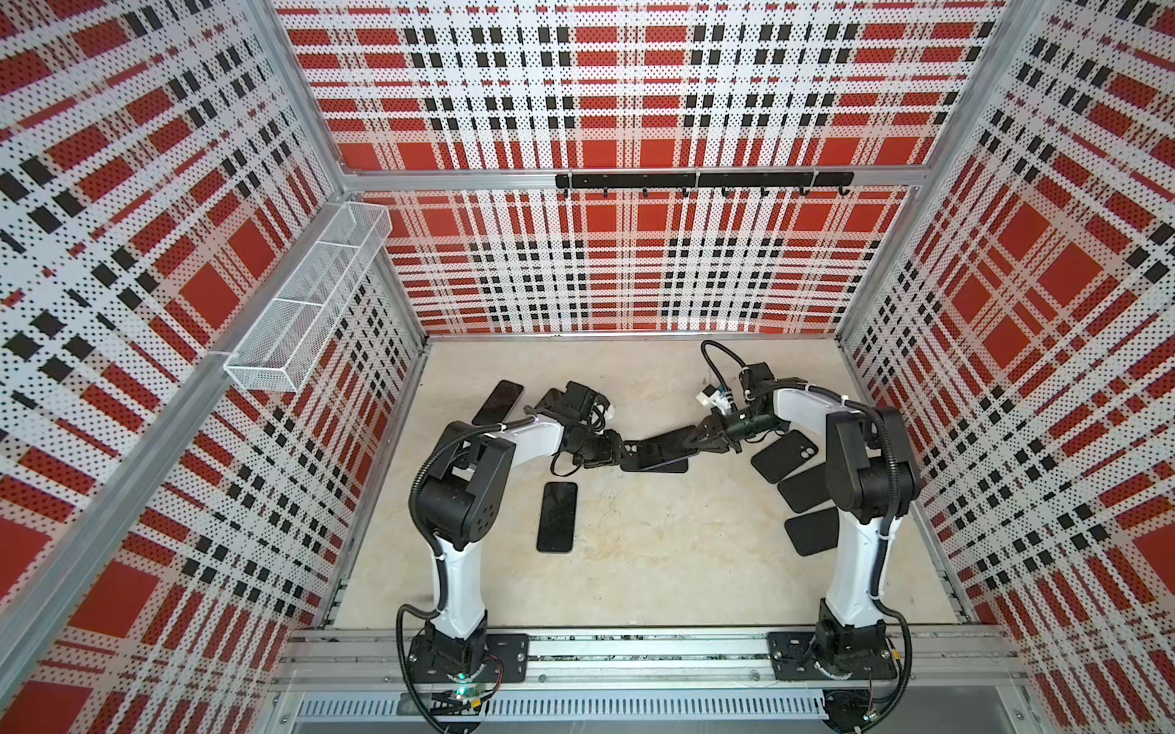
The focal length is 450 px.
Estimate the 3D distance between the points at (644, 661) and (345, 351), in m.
0.844
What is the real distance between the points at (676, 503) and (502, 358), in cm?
60.1
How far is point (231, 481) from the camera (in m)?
0.661
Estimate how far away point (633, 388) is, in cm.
111.4
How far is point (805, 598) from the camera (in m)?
0.822
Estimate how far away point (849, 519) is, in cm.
58.6
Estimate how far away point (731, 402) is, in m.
0.933
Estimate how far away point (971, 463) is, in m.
0.838
